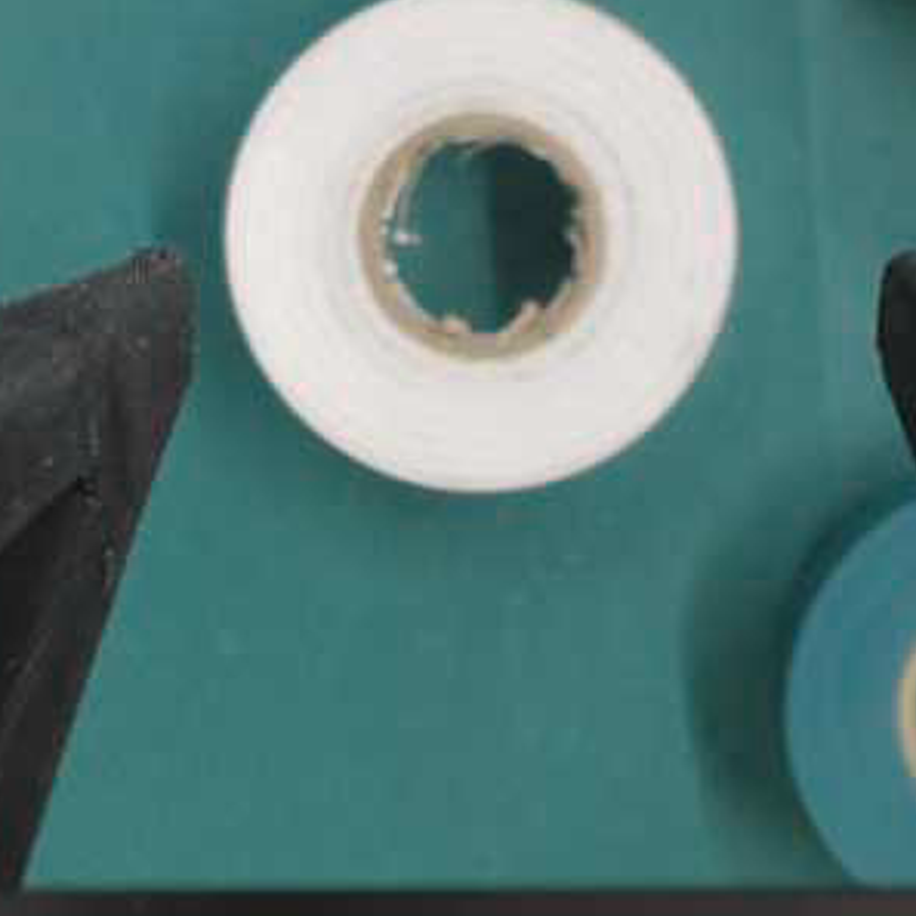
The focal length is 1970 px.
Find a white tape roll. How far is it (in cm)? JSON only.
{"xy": [445, 405], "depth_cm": 30.0}
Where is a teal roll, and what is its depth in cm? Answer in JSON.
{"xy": [886, 664], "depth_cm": 30.1}
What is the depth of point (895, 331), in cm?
16.1
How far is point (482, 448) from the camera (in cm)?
30.0
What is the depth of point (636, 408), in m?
0.30
